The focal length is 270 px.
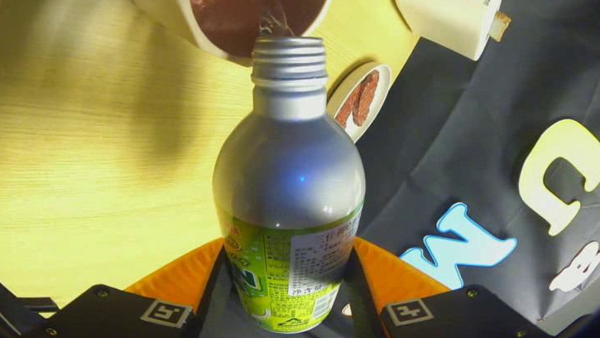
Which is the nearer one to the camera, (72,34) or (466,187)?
(72,34)

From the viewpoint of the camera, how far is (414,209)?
70.5 centimetres

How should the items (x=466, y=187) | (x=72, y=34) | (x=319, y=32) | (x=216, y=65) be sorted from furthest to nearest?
(x=466, y=187), (x=319, y=32), (x=216, y=65), (x=72, y=34)

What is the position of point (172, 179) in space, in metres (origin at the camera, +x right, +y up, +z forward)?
(-0.150, -0.018, 0.297)

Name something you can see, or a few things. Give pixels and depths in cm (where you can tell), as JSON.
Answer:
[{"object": "table", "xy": [41, 138]}, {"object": "bottle", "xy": [288, 188], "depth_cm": 8.7}, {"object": "small dish", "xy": [360, 99], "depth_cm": 47.0}, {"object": "toaster", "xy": [448, 3], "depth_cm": 26.6}]

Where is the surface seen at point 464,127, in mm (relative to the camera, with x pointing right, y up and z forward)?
(432, 109, 608)

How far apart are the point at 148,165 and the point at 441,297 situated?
0.927 ft

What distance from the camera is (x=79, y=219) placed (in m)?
0.225

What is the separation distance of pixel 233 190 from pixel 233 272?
67 millimetres

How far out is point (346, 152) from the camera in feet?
0.318

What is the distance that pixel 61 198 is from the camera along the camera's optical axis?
194 mm

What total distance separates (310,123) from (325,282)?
0.086 meters

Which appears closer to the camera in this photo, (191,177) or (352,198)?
(352,198)

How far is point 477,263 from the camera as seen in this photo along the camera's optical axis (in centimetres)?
63.3

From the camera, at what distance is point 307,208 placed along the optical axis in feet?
0.294

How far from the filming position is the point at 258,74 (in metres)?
0.085

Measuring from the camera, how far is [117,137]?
0.683 ft

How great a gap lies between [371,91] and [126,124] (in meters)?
0.423
